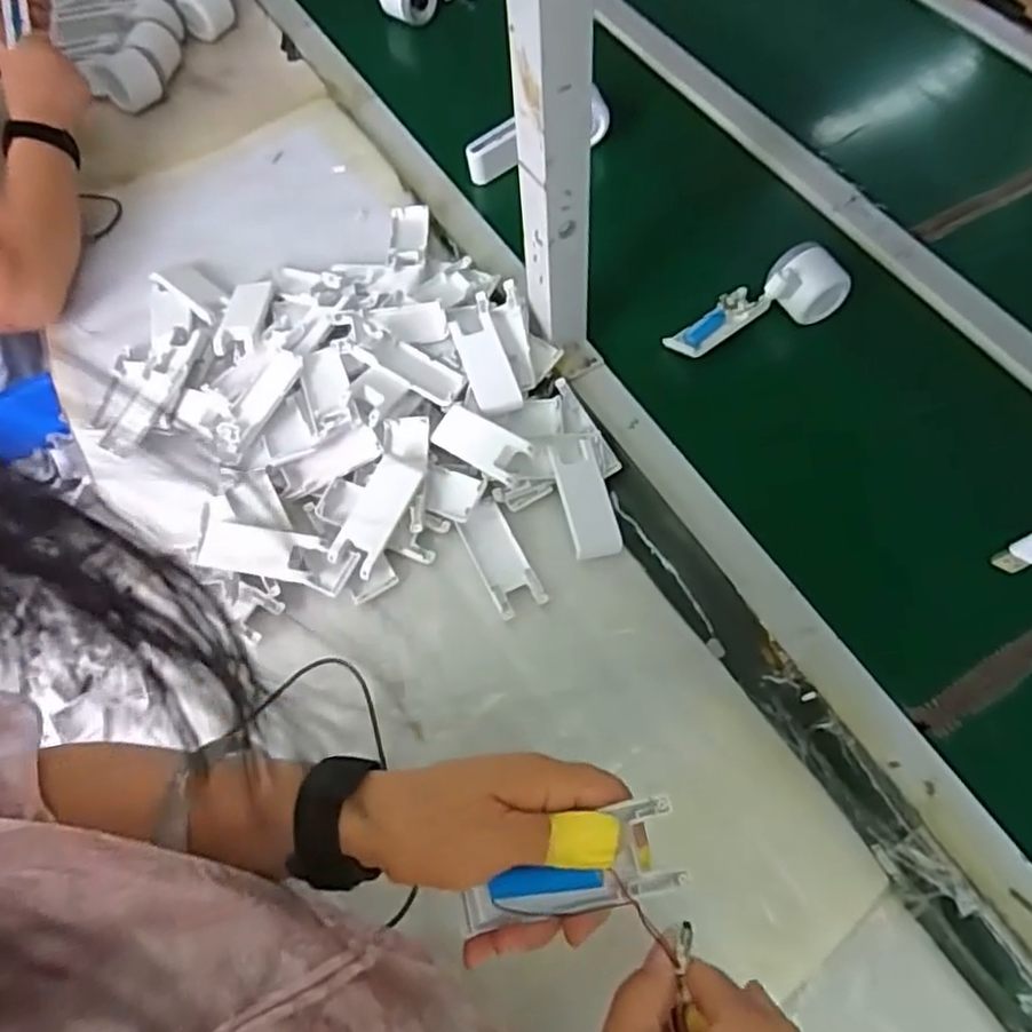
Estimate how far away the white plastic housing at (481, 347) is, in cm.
67.6
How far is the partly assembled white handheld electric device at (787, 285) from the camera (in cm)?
70.6
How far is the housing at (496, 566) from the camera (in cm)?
62.0
